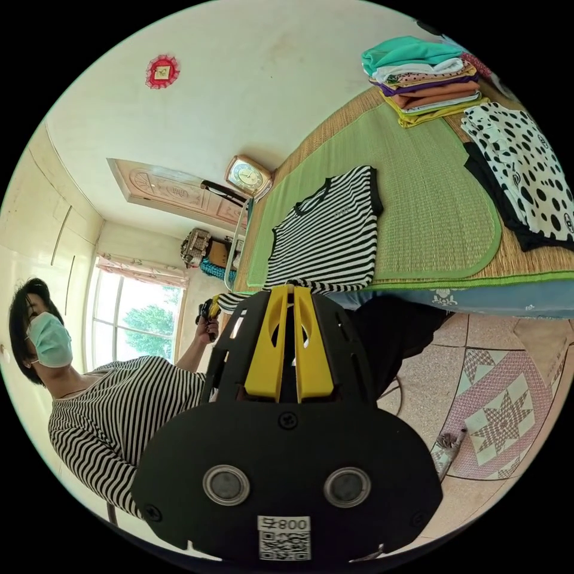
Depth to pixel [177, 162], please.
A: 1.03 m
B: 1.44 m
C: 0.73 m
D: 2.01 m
A
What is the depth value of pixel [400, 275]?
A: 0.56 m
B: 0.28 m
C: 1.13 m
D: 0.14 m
B
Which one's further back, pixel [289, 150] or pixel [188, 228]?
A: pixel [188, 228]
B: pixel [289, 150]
A
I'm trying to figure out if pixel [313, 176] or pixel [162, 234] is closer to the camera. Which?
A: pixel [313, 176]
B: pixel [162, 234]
A
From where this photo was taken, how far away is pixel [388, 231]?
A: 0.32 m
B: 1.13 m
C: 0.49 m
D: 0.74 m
A
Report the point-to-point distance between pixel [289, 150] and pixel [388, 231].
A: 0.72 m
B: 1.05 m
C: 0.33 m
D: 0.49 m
B
